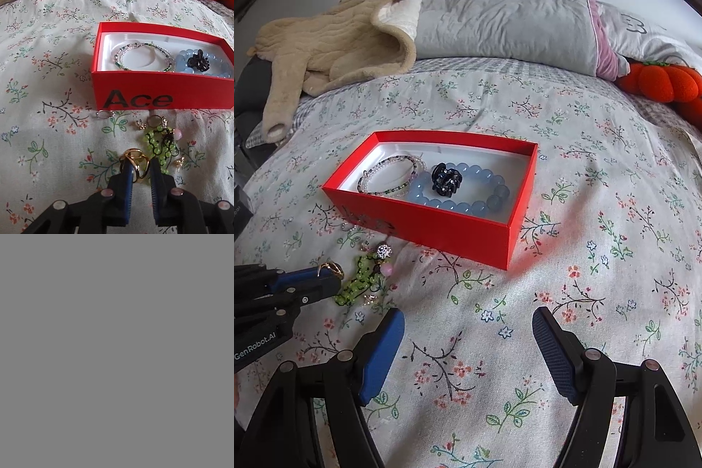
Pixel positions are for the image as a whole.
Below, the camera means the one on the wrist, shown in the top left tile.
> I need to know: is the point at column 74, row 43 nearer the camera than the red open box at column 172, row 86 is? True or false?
false
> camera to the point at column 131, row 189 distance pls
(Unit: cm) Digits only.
8.4
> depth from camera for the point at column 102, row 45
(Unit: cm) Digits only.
15.7
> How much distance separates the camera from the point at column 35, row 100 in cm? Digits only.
15.9
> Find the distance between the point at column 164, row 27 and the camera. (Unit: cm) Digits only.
16.6
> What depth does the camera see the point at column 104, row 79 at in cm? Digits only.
12.5
